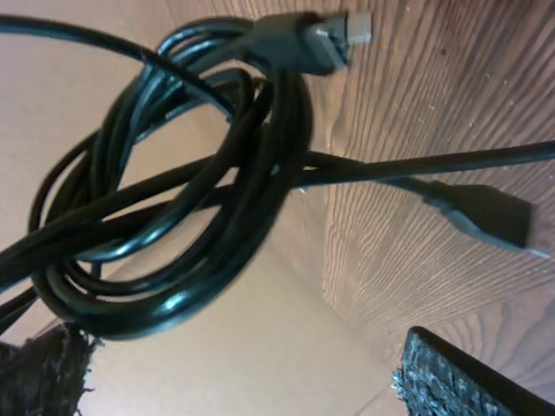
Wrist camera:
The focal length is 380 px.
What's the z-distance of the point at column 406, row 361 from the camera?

Roughly 3.7 in

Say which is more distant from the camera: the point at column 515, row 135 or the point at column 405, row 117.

The point at column 405, row 117

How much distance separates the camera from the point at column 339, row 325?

Roughly 35.0 in

